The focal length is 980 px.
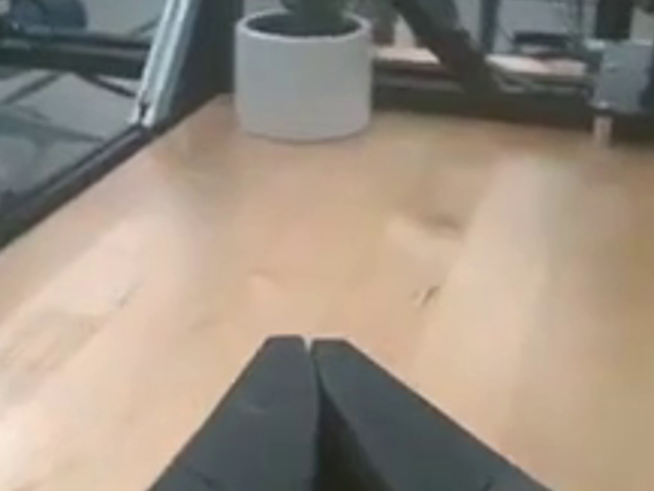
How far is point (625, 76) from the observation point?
0.75 m

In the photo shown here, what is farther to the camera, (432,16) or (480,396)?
(432,16)

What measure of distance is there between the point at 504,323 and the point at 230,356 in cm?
13.3

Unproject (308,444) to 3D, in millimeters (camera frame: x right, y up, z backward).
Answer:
(-2, -16, -81)

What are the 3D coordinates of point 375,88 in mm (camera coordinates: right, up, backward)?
(35, 122, -768)

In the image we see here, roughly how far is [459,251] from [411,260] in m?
0.03

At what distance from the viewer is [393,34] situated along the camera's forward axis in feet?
2.70

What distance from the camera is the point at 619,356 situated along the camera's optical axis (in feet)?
1.48

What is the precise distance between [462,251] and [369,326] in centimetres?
10.2

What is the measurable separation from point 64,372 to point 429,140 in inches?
14.55

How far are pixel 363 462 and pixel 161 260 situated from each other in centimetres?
44.7

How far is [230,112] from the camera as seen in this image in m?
0.75

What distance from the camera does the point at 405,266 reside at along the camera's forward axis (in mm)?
523

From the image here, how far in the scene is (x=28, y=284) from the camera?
0.49 metres

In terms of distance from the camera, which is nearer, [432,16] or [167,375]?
[167,375]

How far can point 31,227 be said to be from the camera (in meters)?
0.55

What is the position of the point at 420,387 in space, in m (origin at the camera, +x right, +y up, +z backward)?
(0.038, -0.060, -0.420)

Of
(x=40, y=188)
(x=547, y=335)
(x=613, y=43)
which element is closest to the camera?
(x=547, y=335)

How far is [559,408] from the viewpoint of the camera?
1.350 ft

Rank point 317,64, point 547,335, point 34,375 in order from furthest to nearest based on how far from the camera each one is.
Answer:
point 317,64
point 547,335
point 34,375

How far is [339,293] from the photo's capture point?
492 millimetres

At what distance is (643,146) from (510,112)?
9.7 cm

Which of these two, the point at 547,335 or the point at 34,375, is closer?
the point at 34,375
